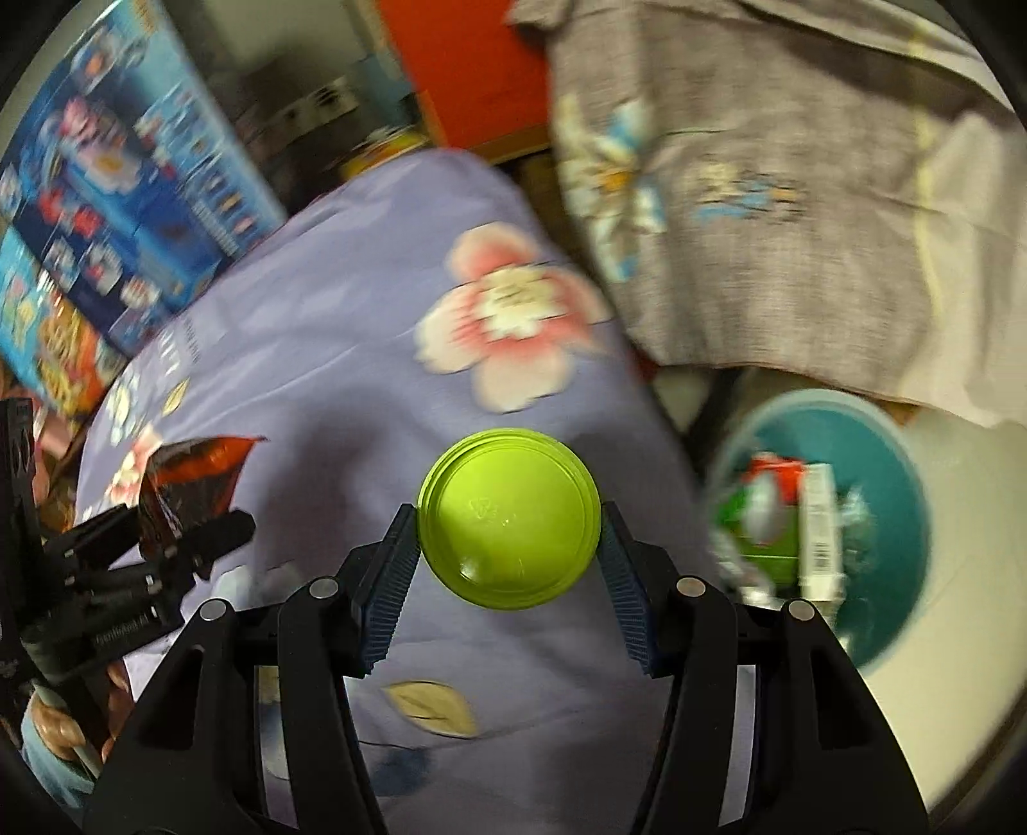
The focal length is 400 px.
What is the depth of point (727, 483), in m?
0.245
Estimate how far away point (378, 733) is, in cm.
15.5
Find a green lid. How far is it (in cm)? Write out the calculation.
Location: (508, 509)
Edge pixels: (509, 428), (509, 609)
Apparent size = 609 − 428 = 181 px
Physical size ≈ 5.6 cm
Depth = focal length × physical size ÷ apparent size = 400 × 5.6 ÷ 181 = 12.4 cm
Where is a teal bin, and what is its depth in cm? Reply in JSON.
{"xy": [811, 424], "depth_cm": 26.7}
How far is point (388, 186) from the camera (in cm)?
38.6
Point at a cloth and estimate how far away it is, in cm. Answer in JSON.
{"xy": [764, 184], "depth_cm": 31.1}
